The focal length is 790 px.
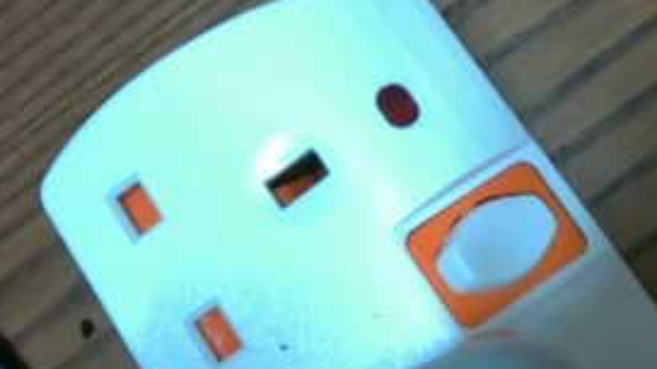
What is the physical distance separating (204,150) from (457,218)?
0.038 m

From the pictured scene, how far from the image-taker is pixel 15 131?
0.157 m

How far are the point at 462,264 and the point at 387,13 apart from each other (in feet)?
0.125

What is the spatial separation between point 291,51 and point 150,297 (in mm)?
41

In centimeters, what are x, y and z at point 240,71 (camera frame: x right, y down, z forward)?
(-1.2, -1.6, 11.6)

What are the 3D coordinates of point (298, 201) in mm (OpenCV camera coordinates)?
(-4, 2, 111)

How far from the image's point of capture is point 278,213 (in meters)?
0.112

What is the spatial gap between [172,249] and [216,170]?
13 mm

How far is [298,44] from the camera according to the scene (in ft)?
0.376

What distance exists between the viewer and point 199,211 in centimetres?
11.6

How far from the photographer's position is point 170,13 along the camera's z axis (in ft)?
0.491

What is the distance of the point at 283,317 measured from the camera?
0.109 meters

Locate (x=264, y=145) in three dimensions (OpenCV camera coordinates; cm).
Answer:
(-0.9, -0.5, 11.4)

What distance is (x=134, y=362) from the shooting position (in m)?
0.144

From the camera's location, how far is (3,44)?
0.524 feet

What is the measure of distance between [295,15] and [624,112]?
0.179ft

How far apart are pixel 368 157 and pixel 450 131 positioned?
1.2cm

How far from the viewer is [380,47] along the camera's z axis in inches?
4.45
